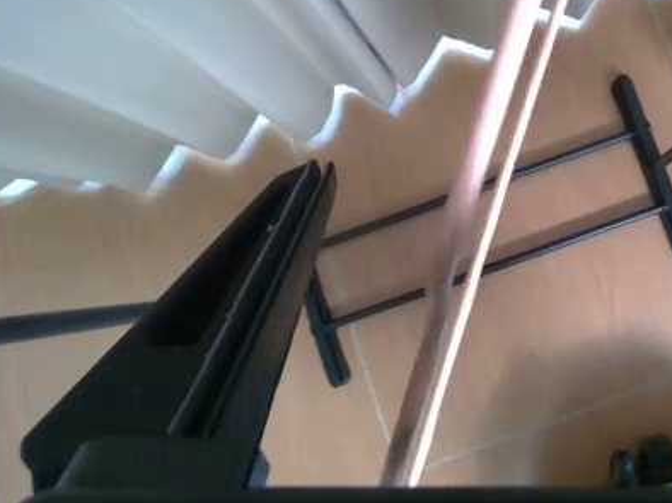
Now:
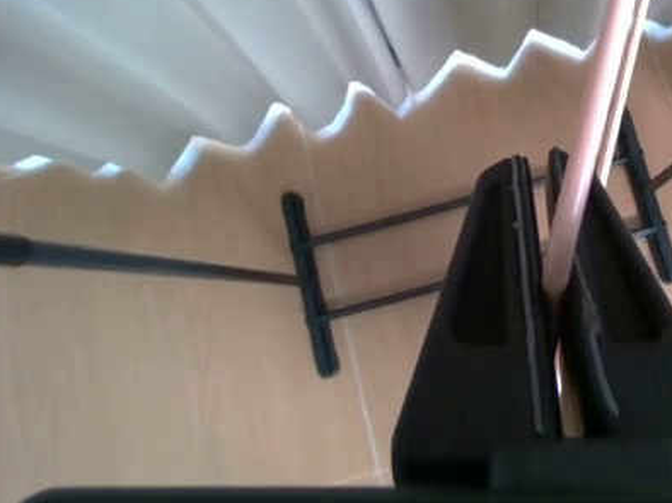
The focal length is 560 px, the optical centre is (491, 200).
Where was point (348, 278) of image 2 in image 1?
[351, 283]
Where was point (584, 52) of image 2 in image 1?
[579, 21]
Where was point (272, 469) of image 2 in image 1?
[292, 483]
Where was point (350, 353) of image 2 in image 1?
[360, 360]
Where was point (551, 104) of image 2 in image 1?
[548, 81]
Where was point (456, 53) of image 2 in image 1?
[443, 41]
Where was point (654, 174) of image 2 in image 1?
[663, 149]
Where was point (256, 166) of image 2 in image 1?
[244, 176]
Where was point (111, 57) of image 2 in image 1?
[65, 81]
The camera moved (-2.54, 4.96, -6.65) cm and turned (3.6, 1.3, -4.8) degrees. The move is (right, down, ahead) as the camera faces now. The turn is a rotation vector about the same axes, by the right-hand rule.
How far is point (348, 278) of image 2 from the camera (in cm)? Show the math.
In image 1: (351, 283)
Lens distortion: small
With the camera's turn undone = (351, 283) rotated by (-3.6, -1.3, 4.8) degrees = (328, 307)
Parallax in y = 307 - 278 = 29 px
Pixels from centre = 307 - 200 = 107 px
Depth = (focal length * move down - pixels from centre * move ahead) / parallax = (560 * 4.96 - 107 * (-6.65)) / 29 = (2777.6 - (-711.55)) / 29 = 3489.15 / 29 = 120.3 cm
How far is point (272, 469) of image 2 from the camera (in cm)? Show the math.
In image 1: (292, 483)
Lens distortion: small
With the camera's turn undone = (292, 483) rotated by (-3.6, -1.3, 4.8) degrees = (245, 512)
Parallax in y = 512 - 469 = 43 px
Pixels from centre = 512 - 200 = 312 px
Depth = (focal length * move down - pixels from centre * move ahead) / parallax = (560 * 4.96 - 312 * (-6.65)) / 43 = (2777.6 - (-2074.8)) / 43 = 4852.4 / 43 = 112.8 cm
